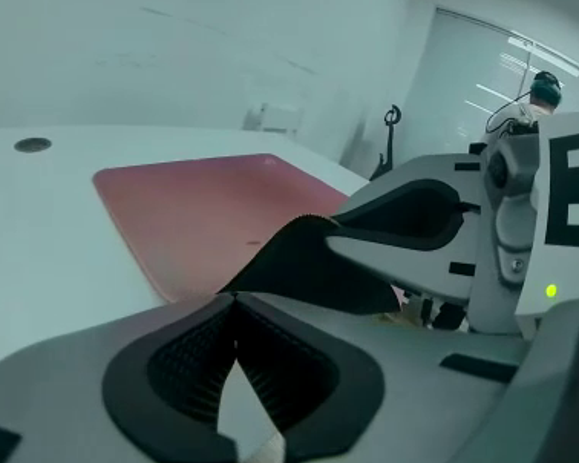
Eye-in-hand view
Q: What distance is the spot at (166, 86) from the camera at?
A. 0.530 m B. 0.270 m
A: A.
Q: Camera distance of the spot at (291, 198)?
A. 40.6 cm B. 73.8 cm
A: A.
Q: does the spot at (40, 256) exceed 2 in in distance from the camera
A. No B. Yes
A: B.
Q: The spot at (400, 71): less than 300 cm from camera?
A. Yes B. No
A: A.
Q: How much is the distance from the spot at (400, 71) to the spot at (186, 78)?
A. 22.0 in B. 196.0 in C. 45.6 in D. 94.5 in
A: D.
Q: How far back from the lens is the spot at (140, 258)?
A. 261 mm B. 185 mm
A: B.
